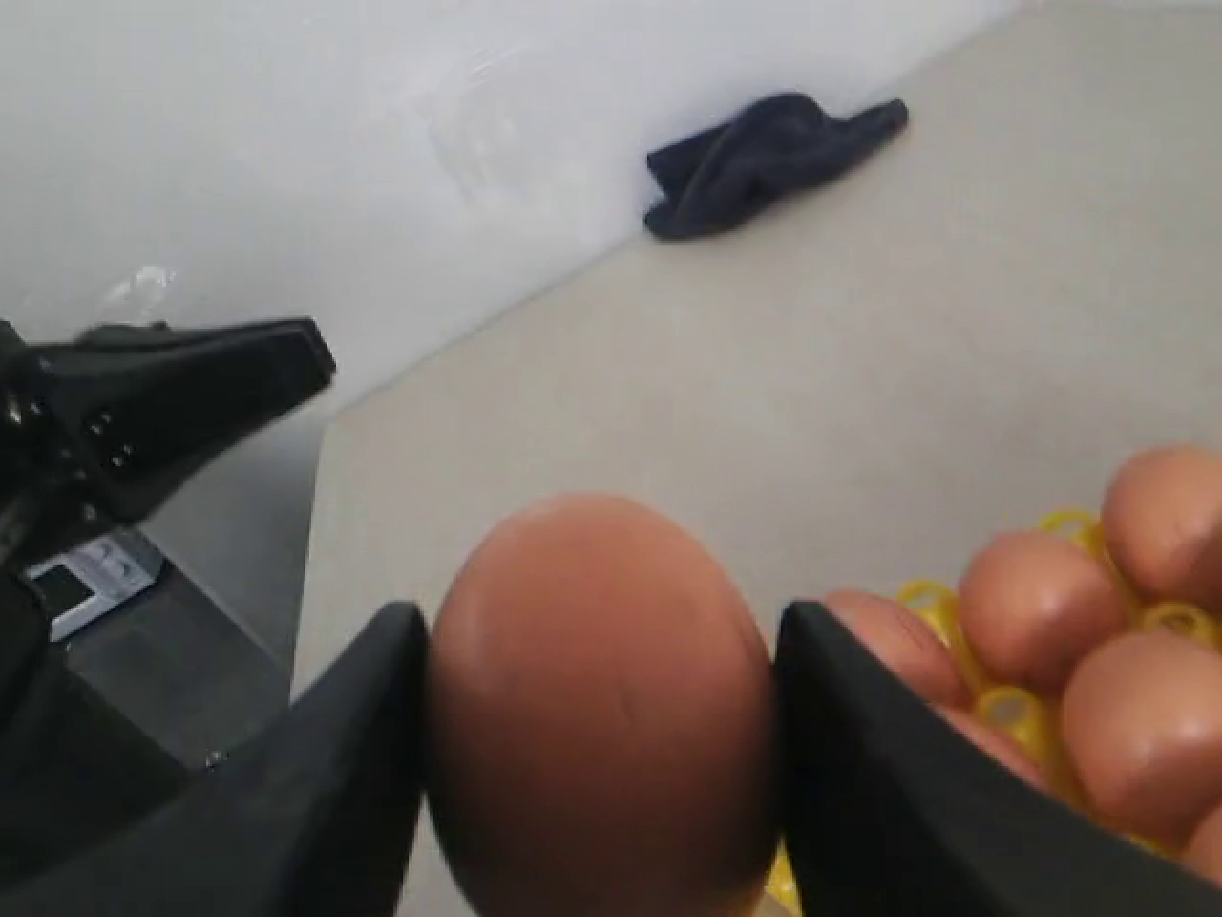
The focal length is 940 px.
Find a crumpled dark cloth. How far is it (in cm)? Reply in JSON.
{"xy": [764, 159], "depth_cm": 66.9}
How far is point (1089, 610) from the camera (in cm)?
23.8
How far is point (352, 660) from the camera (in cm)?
9.8
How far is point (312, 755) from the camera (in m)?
0.081
